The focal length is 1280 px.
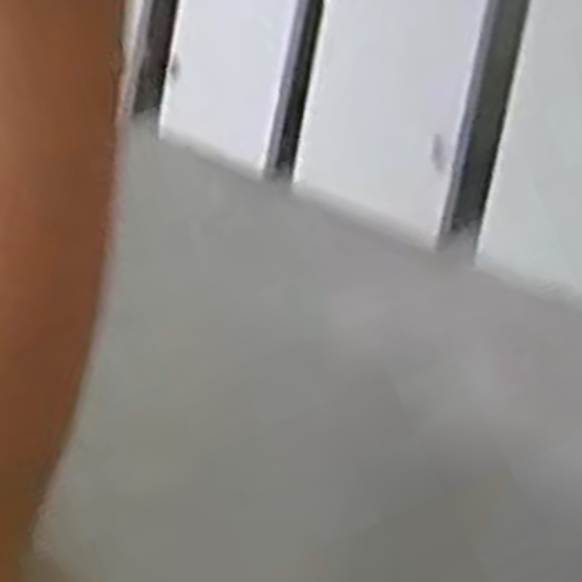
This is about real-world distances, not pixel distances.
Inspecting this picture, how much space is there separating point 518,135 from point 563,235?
12.9cm

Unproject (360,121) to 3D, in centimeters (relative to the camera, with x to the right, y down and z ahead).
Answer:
(8.2, -20.0, 151.2)

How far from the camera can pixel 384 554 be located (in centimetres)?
87.3

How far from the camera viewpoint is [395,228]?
1463mm

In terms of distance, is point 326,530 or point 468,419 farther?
point 468,419

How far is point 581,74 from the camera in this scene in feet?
4.387

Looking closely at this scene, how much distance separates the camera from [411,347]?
137.5 cm

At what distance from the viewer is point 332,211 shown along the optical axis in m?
1.503

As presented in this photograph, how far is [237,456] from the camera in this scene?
919 mm

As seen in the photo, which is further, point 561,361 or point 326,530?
point 561,361

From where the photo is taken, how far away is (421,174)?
1464 mm

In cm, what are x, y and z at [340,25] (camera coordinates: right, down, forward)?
(6.1, -32.2, 154.9)

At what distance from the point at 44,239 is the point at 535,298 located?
1113mm

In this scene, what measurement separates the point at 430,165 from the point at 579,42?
0.722 ft

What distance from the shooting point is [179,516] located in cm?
91.1

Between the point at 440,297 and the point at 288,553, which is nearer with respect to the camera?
the point at 288,553

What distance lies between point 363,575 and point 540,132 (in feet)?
2.124

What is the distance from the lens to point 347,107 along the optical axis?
1.523 meters

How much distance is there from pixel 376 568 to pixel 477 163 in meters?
0.653

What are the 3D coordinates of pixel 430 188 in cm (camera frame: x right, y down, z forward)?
(15.8, -11.6, 144.9)

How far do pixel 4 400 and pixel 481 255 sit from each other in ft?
3.790
